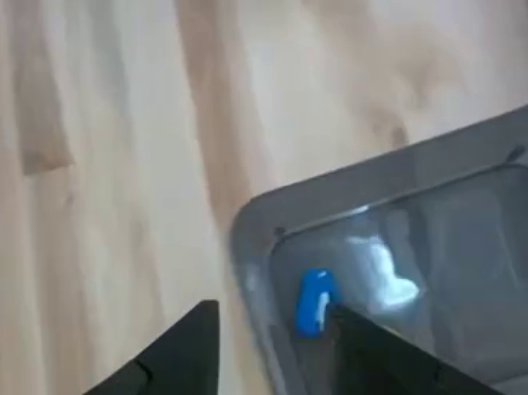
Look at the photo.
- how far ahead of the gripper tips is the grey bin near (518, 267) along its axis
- 15.7 cm
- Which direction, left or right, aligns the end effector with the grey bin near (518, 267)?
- Right
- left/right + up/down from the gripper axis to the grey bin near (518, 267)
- 15.9 cm to the right; 5.6 cm down
